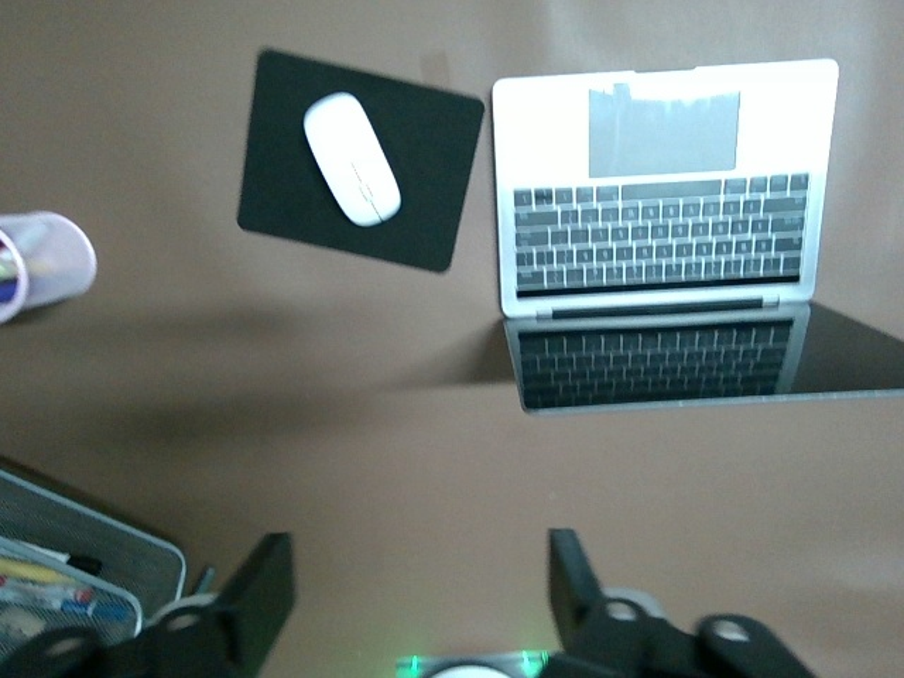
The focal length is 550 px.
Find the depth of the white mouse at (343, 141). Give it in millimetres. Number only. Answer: 474
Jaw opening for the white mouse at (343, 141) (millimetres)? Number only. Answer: 56
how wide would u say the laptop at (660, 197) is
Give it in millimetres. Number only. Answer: 300
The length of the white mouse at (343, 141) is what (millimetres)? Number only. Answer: 114
